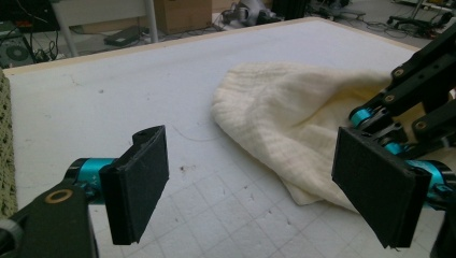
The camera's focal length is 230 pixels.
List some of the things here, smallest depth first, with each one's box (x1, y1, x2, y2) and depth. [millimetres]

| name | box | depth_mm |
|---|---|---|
| green woven fabric | [0, 69, 17, 218] | 155 |
| cream cloth | [212, 62, 390, 211] | 203 |
| cardboard box | [72, 16, 149, 33] | 2154 |

